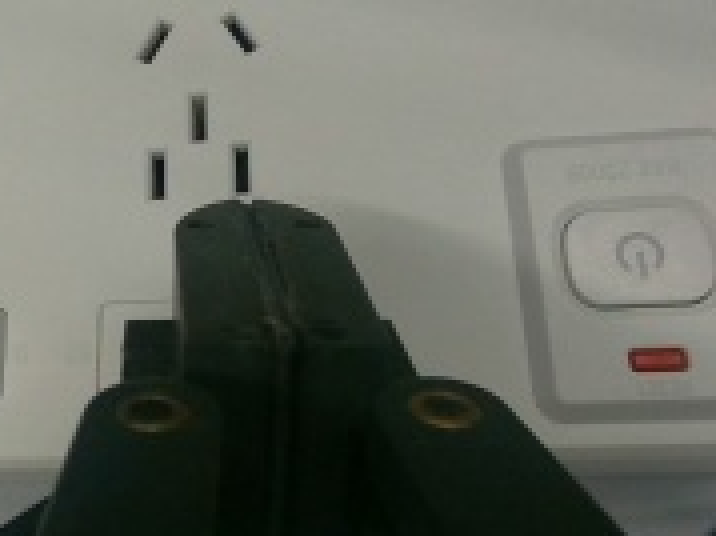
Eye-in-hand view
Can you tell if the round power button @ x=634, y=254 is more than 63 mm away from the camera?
yes
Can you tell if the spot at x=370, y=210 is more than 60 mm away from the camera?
yes
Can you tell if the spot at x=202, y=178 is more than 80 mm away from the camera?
yes
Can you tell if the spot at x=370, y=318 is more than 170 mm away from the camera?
no
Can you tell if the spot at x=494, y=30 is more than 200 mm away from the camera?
no
